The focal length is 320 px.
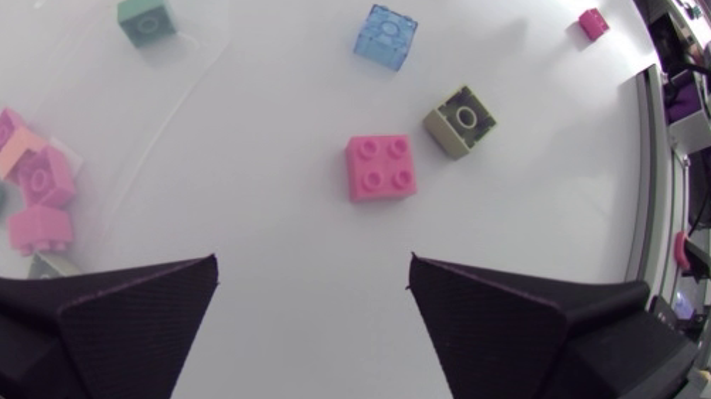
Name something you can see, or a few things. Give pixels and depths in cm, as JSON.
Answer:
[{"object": "single teal brick", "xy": [145, 14], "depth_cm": 14.2}, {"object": "lime green brick", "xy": [459, 122], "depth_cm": 17.2}, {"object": "red brick", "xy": [381, 167], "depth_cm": 16.2}, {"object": "light blue brick", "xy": [385, 36], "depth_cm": 17.6}]

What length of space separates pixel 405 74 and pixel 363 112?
42mm

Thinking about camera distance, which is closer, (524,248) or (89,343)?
(89,343)

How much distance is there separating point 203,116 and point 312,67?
0.07 meters

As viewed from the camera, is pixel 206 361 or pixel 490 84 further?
pixel 490 84

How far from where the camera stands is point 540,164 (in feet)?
0.68

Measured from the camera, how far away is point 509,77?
0.701 feet

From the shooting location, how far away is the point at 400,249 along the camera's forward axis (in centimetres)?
17.7

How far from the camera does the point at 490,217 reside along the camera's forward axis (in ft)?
0.63

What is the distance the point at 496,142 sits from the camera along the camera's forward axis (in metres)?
0.20

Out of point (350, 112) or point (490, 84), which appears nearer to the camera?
point (350, 112)

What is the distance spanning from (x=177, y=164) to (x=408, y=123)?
138mm

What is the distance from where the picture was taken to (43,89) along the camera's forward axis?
143 mm

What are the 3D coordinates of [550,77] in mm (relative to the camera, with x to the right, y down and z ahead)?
(171, -100, 225)

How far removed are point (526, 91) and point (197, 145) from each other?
235 millimetres

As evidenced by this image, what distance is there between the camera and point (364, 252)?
0.566ft

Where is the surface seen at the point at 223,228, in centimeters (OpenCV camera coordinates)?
(-7.0, 1.6, 16.0)

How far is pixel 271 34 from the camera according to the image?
0.18m
